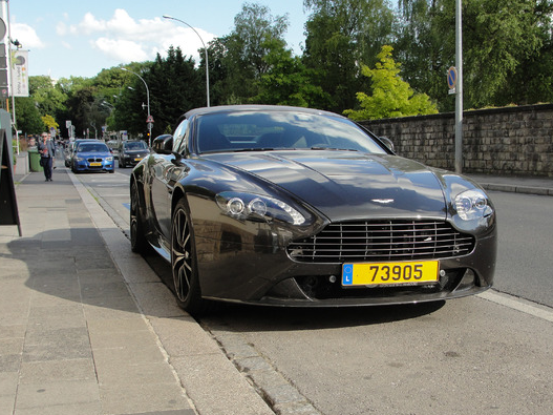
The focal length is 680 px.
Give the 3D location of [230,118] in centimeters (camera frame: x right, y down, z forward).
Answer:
(-39, -75, 576)

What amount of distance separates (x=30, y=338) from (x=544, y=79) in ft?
149

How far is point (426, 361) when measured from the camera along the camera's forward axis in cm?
357

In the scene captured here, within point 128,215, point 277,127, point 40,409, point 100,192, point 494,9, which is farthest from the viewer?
point 494,9

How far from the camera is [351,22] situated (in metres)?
56.5

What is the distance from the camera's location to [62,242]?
801cm

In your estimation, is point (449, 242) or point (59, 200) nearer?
point (449, 242)

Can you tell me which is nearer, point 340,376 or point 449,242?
point 340,376

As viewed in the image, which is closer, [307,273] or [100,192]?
[307,273]

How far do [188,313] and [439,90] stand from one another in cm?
4695

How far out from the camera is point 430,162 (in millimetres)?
26182

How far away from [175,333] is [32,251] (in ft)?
12.6

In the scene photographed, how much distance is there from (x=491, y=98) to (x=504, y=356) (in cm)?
4316

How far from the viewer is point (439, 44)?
4600 centimetres

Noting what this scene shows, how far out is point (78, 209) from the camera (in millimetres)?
12571

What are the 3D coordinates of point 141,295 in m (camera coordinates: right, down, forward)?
(-1.00, 0.65, 5.09)

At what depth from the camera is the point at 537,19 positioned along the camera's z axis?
43.8 meters

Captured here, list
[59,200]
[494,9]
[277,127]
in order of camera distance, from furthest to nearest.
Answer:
[494,9] → [59,200] → [277,127]

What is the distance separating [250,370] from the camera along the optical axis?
3.46 meters

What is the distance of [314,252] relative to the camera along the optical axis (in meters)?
3.90

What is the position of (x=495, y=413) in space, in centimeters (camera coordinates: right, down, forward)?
(93, 87, 287)

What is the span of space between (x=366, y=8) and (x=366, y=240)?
53906mm

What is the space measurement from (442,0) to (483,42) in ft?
16.1
